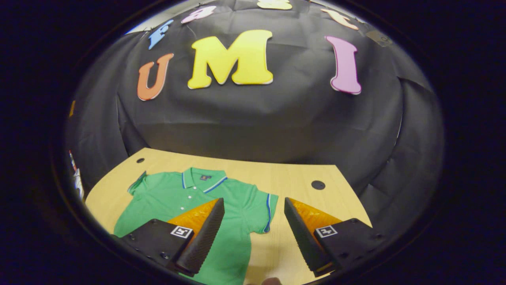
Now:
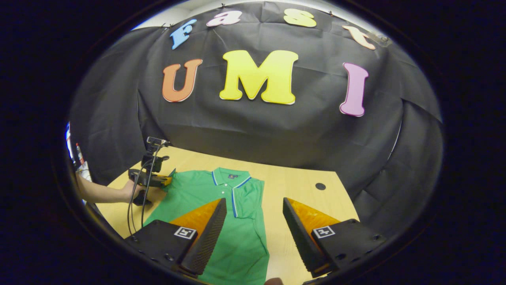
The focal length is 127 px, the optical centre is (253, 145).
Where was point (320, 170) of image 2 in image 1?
[316, 164]
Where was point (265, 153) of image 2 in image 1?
[245, 147]
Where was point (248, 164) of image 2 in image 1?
[226, 163]
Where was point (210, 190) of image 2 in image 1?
[177, 195]
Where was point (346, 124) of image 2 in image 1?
[341, 105]
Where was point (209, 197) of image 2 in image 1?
[175, 203]
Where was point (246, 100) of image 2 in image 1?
[216, 85]
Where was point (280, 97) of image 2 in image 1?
[254, 76]
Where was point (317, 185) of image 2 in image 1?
[313, 183]
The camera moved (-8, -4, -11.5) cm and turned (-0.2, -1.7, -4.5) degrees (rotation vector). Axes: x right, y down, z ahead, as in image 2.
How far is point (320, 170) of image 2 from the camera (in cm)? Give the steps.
Same point in image 1: (316, 164)
Lens distortion: too large to triangulate
Depth by eye ≈ 63.5 cm
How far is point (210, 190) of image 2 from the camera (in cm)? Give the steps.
Same point in image 1: (177, 195)
Lens distortion: too large to triangulate
Depth by eye ≈ 44.1 cm
